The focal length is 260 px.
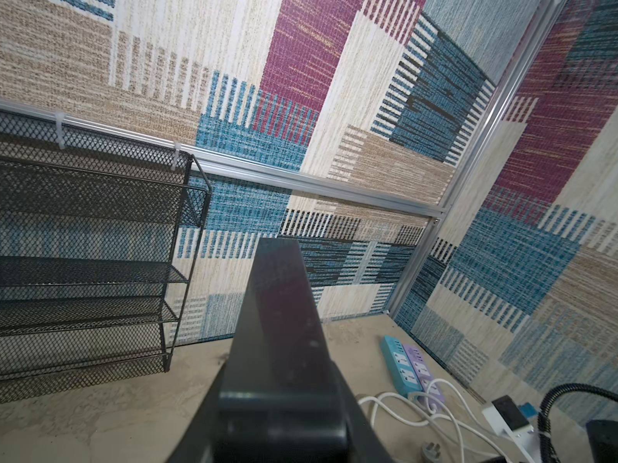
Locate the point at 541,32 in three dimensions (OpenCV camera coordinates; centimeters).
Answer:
(57.1, -46.3, 70.3)

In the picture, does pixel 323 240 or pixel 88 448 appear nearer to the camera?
pixel 88 448

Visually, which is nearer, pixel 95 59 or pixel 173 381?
pixel 95 59

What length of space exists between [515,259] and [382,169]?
1.369 feet

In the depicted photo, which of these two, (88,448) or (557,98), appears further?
(557,98)

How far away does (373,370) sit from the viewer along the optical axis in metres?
0.69

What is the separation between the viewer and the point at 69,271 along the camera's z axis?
1.110 ft

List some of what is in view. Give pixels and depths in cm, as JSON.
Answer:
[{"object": "rack", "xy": [61, 272], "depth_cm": 33.2}]

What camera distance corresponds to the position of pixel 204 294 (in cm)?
51.1

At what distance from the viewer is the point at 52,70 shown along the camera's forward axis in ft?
0.80

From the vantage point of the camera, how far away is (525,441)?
385 mm

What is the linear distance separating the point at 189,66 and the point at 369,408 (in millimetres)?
676

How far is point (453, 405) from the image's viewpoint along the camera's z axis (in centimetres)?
69.4

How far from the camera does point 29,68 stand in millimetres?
232

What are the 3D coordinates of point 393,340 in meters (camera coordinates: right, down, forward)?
(0.236, 0.293, 0.785)

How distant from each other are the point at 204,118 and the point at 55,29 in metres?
0.17

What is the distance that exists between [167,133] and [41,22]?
150mm

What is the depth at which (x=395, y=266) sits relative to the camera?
2.935 feet
